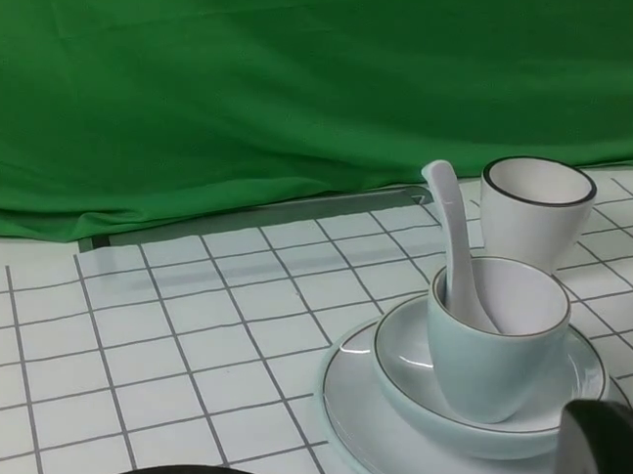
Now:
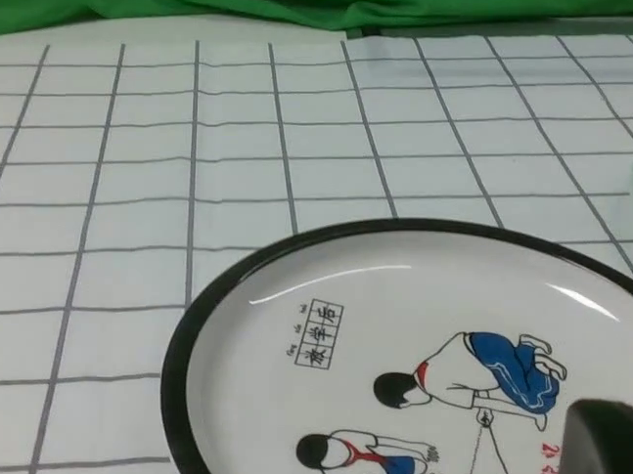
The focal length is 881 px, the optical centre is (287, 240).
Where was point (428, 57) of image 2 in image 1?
[152, 265]
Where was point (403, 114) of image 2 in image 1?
[133, 334]
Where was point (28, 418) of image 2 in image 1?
out of view
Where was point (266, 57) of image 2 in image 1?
[4, 283]
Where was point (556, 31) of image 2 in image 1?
[258, 222]
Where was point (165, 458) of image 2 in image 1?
out of view
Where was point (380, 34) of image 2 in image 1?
[108, 244]
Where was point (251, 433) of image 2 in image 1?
out of view
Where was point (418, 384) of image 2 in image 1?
out of view
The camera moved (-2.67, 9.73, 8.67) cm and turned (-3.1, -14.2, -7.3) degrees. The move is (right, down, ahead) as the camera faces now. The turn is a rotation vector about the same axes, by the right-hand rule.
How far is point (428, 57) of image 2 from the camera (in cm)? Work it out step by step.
Same point in image 1: (152, 265)
Lens distortion: small
Without the rotation = (152, 265) rotated by (3.1, 14.2, 7.3) degrees = (372, 214)
Shift in y = 214 - 57 = 157 px
Pixels from centre = 214 - 240 = -26 px
Depth = (focal length × move down - pixels from centre × move ahead) / shift = (881 × 9.73 - (-26) × 8.67) / 157 = (8572.13 - (-225.42)) / 157 = 8797.55 / 157 = 56.0 cm
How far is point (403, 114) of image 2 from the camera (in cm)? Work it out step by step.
Same point in image 1: (133, 334)
Lens distortion: small
Without the rotation = (133, 334) rotated by (3.1, 14.2, 7.3) degrees = (345, 279)
Shift in y = 279 - 114 = 165 px
Pixels from centre = 279 - 240 = 39 px
Depth = (focal length × move down - pixels from centre × move ahead) / shift = (881 × 9.73 - 39 × 8.67) / 165 = (8572.13 - 338.13) / 165 = 8234 / 165 = 49.9 cm
